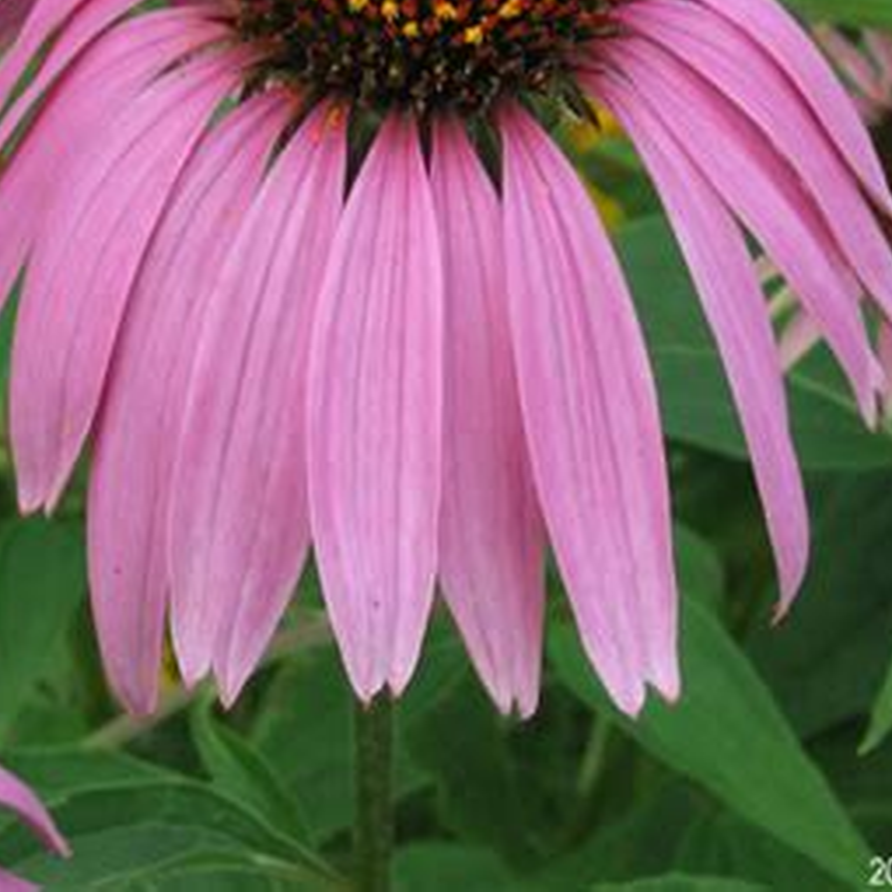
<question>How long is the drooping pink petal located at (159, 393), as best you can tell? Reply in plain English.</question>
<answer>Probably 4.4 cm.</answer>
